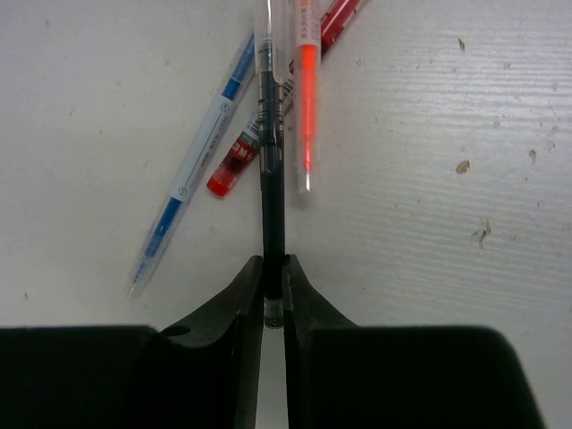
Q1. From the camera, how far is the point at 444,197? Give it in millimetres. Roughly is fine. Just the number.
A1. 136

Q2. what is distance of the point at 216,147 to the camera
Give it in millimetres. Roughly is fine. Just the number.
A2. 153

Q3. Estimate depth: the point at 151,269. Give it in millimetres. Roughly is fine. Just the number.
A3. 164

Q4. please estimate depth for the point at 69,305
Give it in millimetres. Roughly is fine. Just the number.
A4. 175

